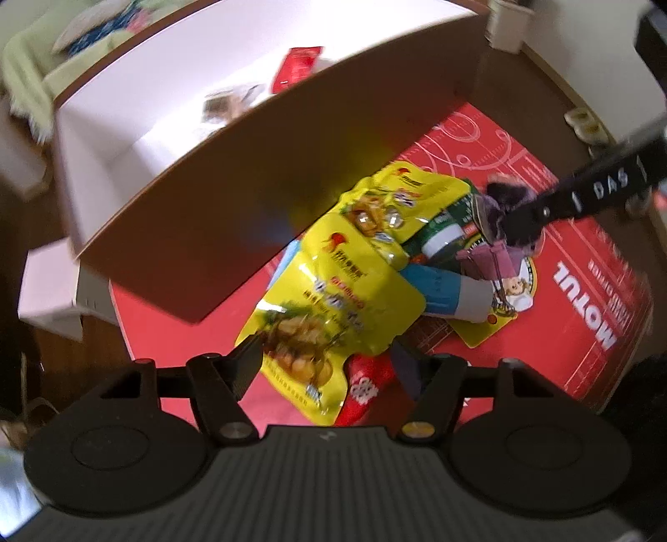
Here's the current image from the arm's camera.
how far between the red wrapper @ (361, 390) and the red packet @ (297, 69)
Measure in centimeters. Roughly is fine.
=> 31 cm.
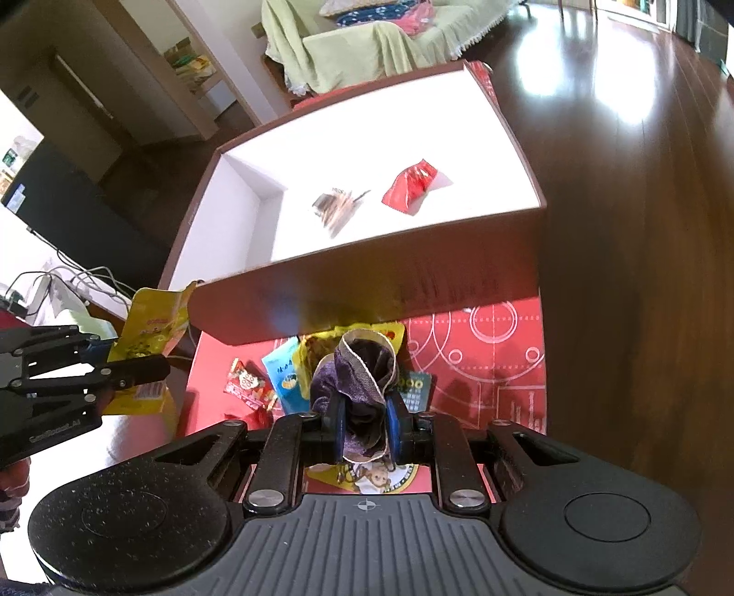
how far between the spot at (519, 262) and the purple velvet pouch @ (358, 381)
Measure in centimeters. Roughly is fine.
=> 17 cm.
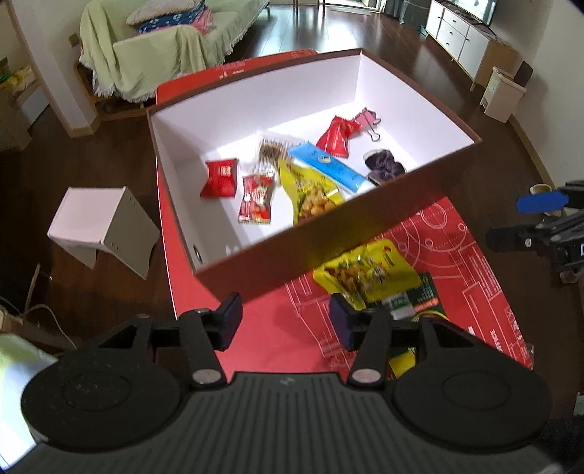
how far between the yellow snack pouch @ (365, 274) and the cardboard box @ (365, 222)
Measure in centimeters. Roughly is fine.
=> 6 cm.
